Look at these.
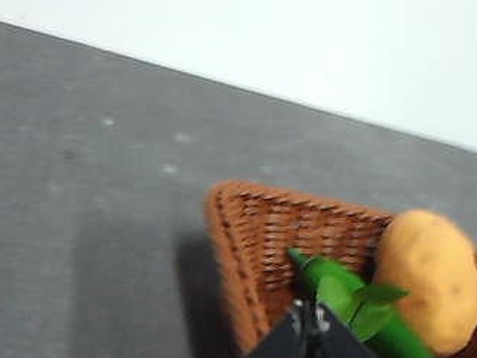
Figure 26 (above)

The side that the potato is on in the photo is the right.
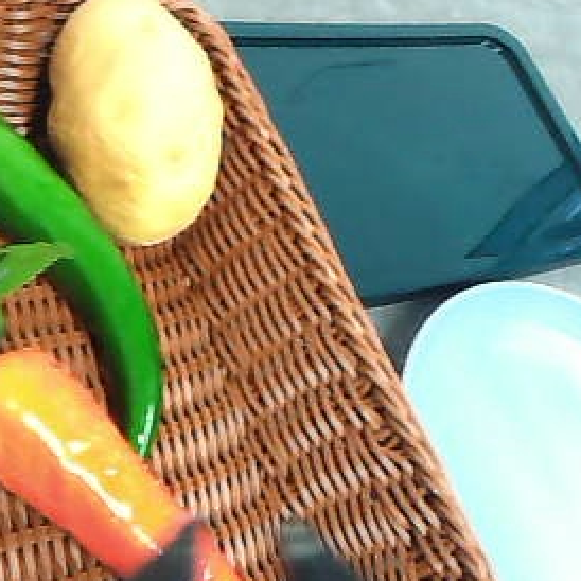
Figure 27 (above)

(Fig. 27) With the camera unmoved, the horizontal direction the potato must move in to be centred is right.
